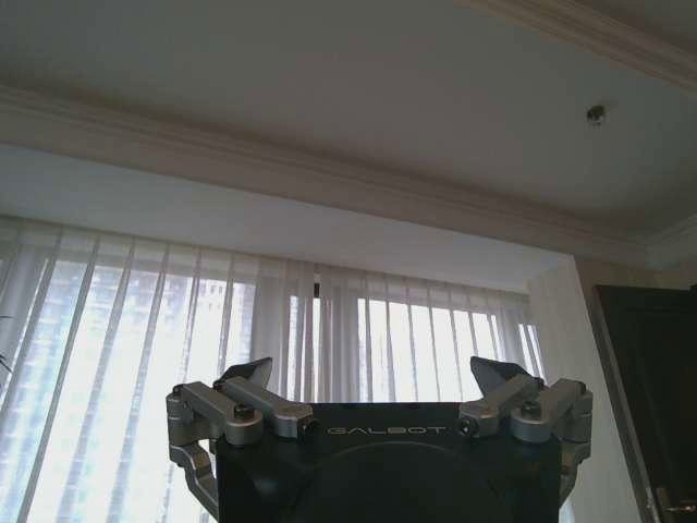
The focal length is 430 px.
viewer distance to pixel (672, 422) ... 6.8 feet
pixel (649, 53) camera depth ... 5.3 feet
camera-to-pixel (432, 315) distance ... 10.1 feet
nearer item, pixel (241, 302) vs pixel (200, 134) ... Pixel (200, 134)
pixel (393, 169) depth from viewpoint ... 7.2 feet
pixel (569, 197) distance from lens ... 8.0 feet
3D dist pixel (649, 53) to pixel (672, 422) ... 5.5 feet
